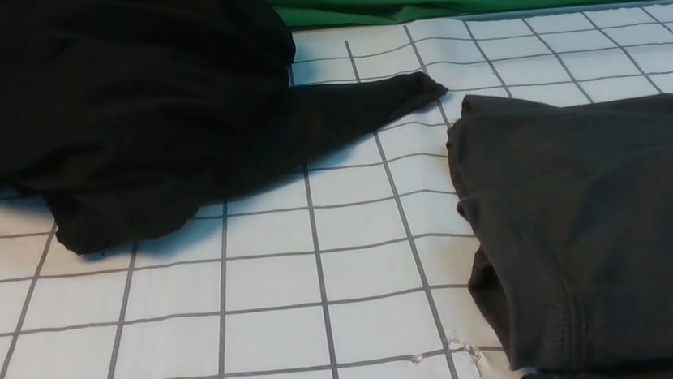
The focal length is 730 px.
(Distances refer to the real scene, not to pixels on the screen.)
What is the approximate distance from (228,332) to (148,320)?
0.128 feet

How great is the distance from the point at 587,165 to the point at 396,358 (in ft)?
0.544

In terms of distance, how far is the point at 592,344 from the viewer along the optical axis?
268 mm

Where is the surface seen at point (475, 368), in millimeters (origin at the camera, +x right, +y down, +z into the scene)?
(57, 73, 299)

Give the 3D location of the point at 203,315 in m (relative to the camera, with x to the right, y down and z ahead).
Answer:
(-0.061, 0.058, 0.331)

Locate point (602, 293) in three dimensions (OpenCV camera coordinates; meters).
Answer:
(0.101, 0.040, 0.284)

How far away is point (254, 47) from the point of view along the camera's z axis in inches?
17.34

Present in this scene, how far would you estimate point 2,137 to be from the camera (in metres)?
0.365

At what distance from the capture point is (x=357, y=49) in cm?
57.8

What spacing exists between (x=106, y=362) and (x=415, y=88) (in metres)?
0.284

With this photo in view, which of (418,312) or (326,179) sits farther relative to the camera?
(326,179)

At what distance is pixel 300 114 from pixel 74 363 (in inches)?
8.42

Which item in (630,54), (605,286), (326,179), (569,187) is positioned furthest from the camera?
(630,54)

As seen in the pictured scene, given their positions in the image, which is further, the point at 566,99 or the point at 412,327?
the point at 566,99

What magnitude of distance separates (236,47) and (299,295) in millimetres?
169

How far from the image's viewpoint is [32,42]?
0.376 metres

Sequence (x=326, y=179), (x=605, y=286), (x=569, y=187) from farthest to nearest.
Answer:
1. (x=326, y=179)
2. (x=569, y=187)
3. (x=605, y=286)

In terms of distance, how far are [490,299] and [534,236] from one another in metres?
0.033

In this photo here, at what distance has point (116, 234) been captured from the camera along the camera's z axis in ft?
1.164

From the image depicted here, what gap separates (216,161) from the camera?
392mm

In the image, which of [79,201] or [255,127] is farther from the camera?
[255,127]

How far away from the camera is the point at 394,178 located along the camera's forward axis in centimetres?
42.4

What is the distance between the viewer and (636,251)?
0.308 m
